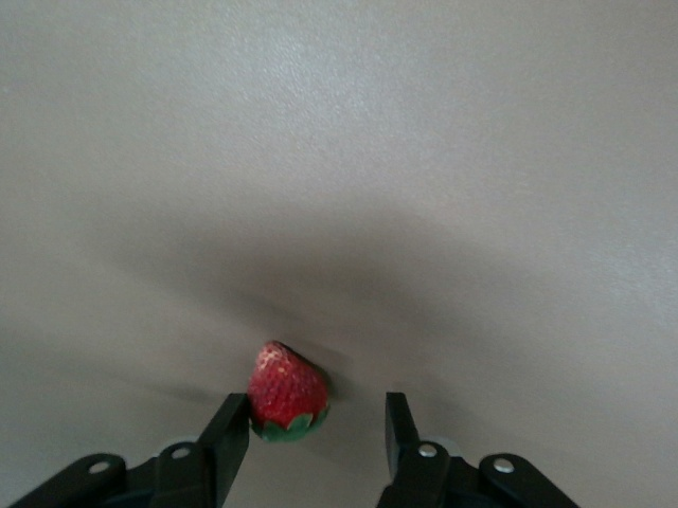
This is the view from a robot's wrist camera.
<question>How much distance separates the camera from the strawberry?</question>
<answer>5.9 inches</answer>
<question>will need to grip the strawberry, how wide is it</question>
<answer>1.2 inches</answer>
